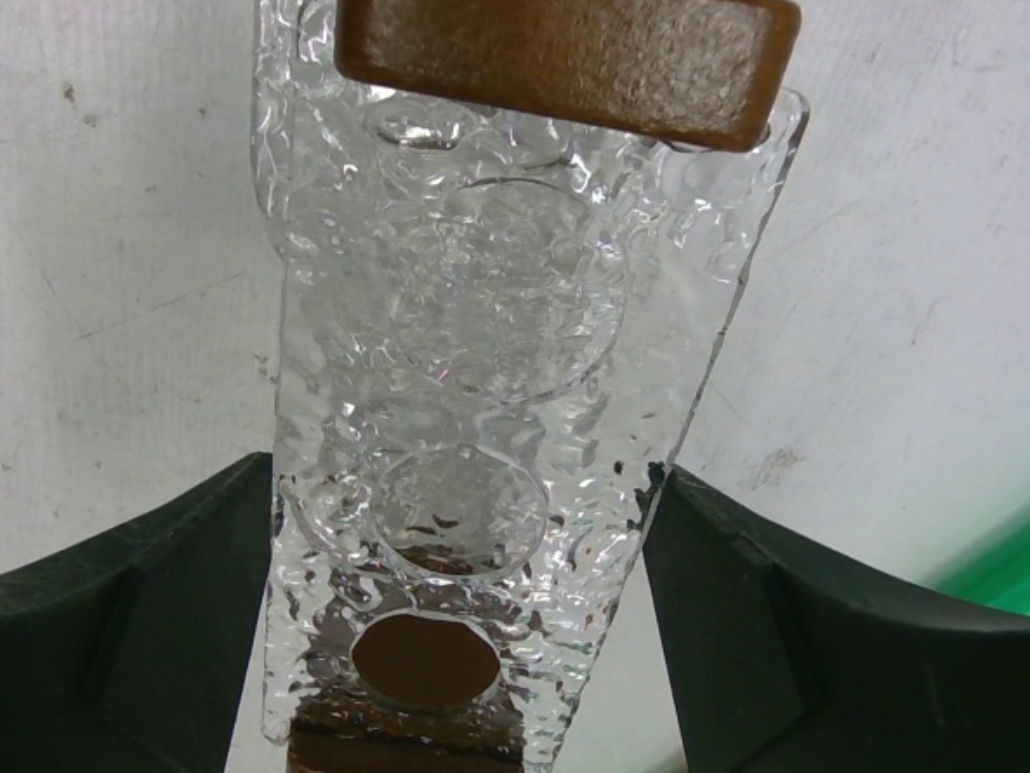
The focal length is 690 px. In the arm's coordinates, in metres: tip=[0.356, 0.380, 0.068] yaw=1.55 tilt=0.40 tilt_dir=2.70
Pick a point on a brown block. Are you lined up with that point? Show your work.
Brown block: at (337, 772)
Spot straight below the gripper: (457, 474)
Error right in the image ≈ -0.032 m
Error up in the image ≈ -0.065 m
Image right, in the arm's axes = (cos(yaw), sin(yaw)) = (cos(1.55), sin(1.55)) = (0.021, 1.000)
Image up, in the arm's axes = (-sin(yaw), cos(yaw)) = (-1.000, 0.021)
Move = error right · image right + error up · image up = -0.032 · (0.021, 1.000) + (-0.065) · (-1.000, 0.021) = (0.064, -0.033) m
Goal = tip + move = (0.356, 0.380) + (0.064, -0.033) = (0.420, 0.347) m
Distance to move = √(0.064² + (-0.033)²) = 0.072 m
Lined up (within 0.02 m)? 0.072 ≥ 0.02, so no
